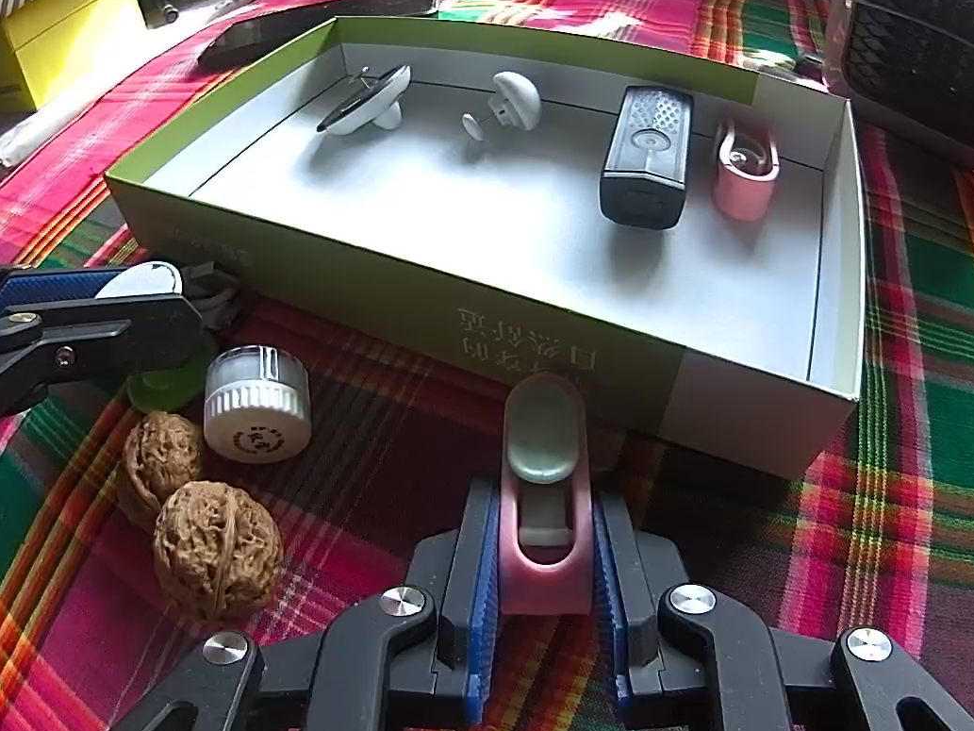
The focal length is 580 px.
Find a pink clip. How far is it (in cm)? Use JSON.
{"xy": [544, 466], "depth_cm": 11.1}
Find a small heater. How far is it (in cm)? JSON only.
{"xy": [953, 2], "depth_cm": 17.3}
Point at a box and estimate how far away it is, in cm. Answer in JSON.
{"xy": [685, 368], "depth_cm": 11.3}
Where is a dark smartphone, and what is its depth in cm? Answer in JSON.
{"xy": [251, 40], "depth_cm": 30.5}
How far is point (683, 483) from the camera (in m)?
0.13
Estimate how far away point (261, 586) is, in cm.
10.2
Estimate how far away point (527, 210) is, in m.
0.19
